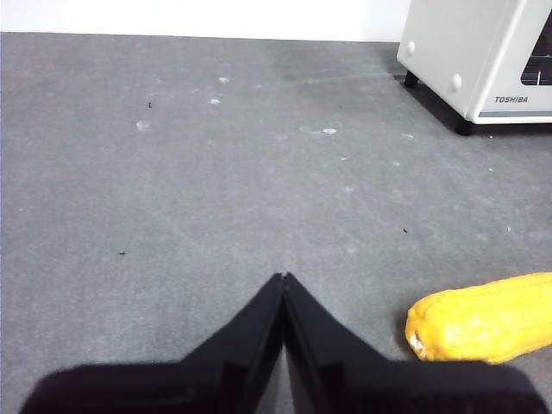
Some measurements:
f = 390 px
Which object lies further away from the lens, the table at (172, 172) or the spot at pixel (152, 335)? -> the table at (172, 172)
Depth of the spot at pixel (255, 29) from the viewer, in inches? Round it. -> roughly 28in
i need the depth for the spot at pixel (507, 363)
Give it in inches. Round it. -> roughly 9in
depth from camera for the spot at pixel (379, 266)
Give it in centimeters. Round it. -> roughly 29cm
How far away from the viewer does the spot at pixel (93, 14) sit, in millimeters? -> roughly 637mm
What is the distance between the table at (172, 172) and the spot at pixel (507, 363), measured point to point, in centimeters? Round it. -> roughly 29cm
